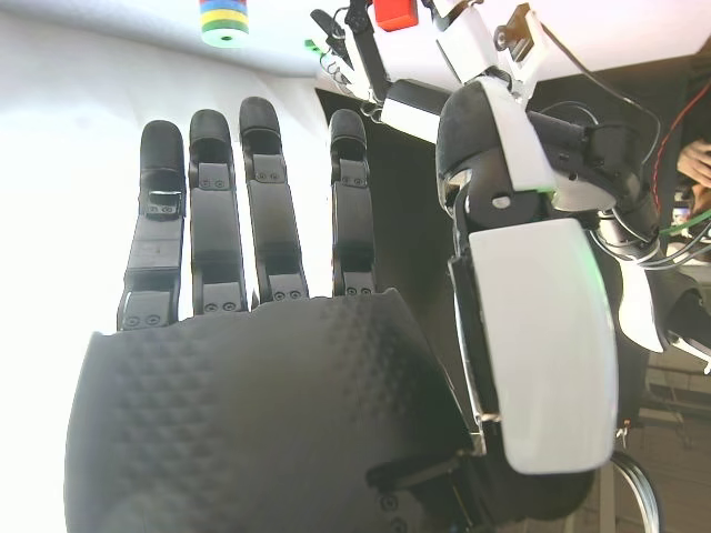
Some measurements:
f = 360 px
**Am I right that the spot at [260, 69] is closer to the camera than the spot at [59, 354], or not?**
Nope

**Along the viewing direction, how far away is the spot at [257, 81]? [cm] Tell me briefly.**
The scene depth at the spot at [257, 81] is 53.8 cm.

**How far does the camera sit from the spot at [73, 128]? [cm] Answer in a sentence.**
Along the camera's viewing axis, the spot at [73, 128] is 37.1 cm out.

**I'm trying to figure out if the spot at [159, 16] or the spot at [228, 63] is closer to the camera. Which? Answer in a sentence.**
When the spot at [159, 16] and the spot at [228, 63] are compared by distance to the camera, the closer is the spot at [159, 16].

